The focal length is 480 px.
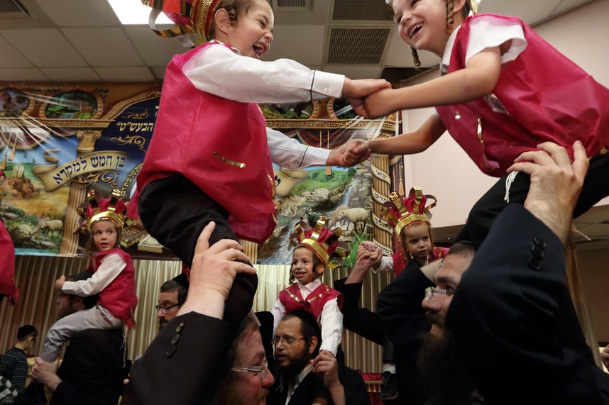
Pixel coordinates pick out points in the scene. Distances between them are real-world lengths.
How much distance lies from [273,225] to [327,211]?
13.9 ft

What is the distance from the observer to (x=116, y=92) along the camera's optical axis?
262 inches

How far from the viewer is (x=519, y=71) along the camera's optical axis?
1365 mm

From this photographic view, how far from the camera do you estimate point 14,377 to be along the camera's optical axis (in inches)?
206

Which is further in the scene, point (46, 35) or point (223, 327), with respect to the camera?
point (46, 35)

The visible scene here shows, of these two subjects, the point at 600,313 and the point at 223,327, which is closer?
the point at 223,327

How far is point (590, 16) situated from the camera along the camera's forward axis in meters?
5.18

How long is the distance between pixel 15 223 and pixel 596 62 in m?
6.81

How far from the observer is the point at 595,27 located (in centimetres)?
511

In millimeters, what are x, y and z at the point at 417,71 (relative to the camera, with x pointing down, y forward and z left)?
(-1772, 6543, -1524)

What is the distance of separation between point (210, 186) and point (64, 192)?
5.36 m

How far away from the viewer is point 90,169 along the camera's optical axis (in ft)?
20.1

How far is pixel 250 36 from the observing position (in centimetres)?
172

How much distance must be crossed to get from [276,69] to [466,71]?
0.55 metres

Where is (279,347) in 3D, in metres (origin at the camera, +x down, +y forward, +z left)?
(0.87, 2.90, 0.16)

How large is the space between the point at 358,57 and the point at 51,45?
12.9ft

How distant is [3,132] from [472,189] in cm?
610

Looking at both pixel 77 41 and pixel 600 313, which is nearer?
pixel 77 41

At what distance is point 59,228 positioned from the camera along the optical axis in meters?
5.88

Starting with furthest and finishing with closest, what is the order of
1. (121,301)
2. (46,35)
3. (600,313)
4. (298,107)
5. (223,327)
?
1. (600,313)
2. (46,35)
3. (121,301)
4. (298,107)
5. (223,327)

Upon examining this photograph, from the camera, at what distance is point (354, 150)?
5.89ft

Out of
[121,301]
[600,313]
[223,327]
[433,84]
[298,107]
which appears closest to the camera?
[223,327]

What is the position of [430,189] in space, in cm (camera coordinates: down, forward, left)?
(-16, 612, -157)
